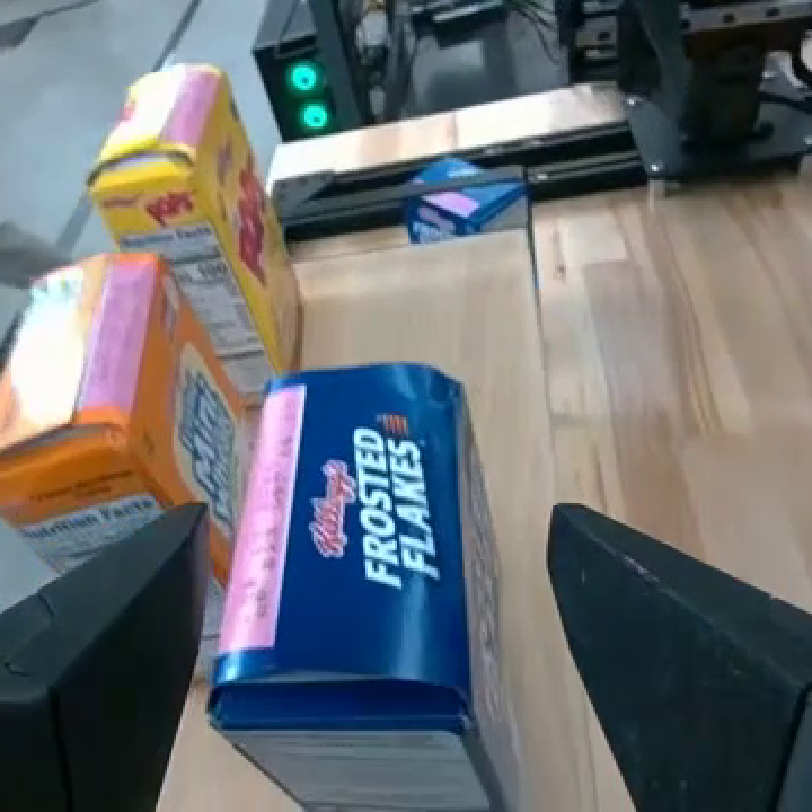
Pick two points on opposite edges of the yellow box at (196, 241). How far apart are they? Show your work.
Actual span ~ 13.2 cm
Endpoints: (139, 80), (252, 399)
Apparent span = sqrt((252 - 139)**2 + (399 - 80)**2) = 338 px
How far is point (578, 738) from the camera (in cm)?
20.6
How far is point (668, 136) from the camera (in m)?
0.587
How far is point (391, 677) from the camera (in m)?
0.104
